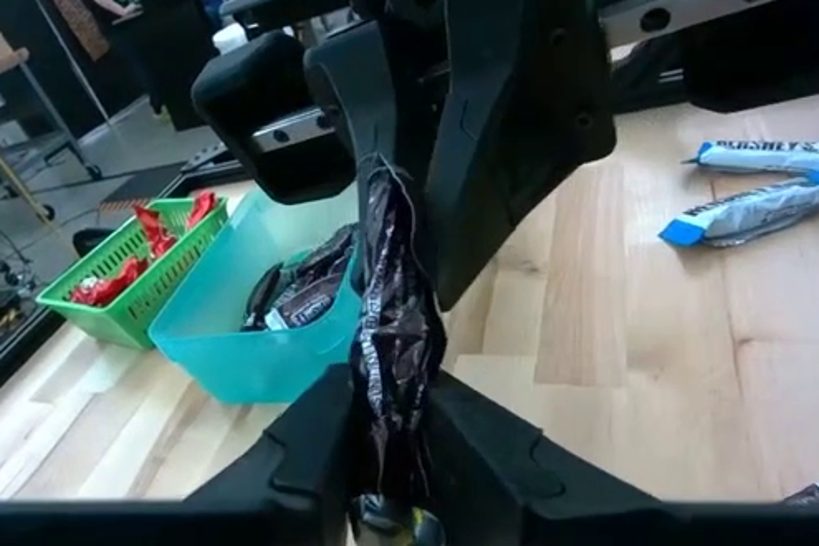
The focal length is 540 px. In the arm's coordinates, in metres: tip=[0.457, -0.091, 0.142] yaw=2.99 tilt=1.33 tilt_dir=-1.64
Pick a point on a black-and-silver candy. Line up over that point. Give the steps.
Black-and-silver candy: pixel (394, 349)
Going straight down, the gripper lands at: (388, 389)
Gap right in the image ~ 0.005 m
Gap up in the image ~ -0.005 m, ignoring height (the point only appears above the landing spot because of the viewpoint)
Image right, in the arm's axes = (cos(yaw), sin(yaw)) = (cos(2.99), sin(2.99)) = (-0.989, 0.151)
Image up, in the arm's axes = (-sin(yaw), cos(yaw)) = (-0.151, -0.989)
Move = gap right * image right + gap up * image up = 0.005 * (-0.989, 0.151) + (-0.005) * (-0.151, -0.989) = (-0.004, 0.006) m
New position = tip + move = (0.457, -0.091) + (-0.004, 0.006) = (0.453, -0.085) m
Distance to move = sqrt((-0.004)**2 + 0.006**2) = 0.007 m
Lined up to begin with (within 0.02 m)? 0.007 < 0.02, so yes
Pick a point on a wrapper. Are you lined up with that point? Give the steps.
Wrapper: pixel (387, 483)
Going straight down, the gripper lands at: (388, 389)
Gap right in the image ~ 0.000 m
Gap up in the image ~ -0.026 m
Image right, in the arm's axes = (cos(yaw), sin(yaw)) = (cos(2.99), sin(2.99)) = (-0.989, 0.151)
Image up, in the arm's axes = (-sin(yaw), cos(yaw)) = (-0.151, -0.989)
Move = gap right * image right + gap up * image up = 0.000 * (-0.989, 0.151) + (-0.026) * (-0.151, -0.989) = (0.004, 0.026) m
New position = tip + move = (0.457, -0.091) + (0.004, 0.026) = (0.461, -0.065) m
Distance to move = sqrt(0.004**2 + 0.026**2) = 0.026 m
Lined up (within 0.02 m)? 0.026 >= 0.02, so no
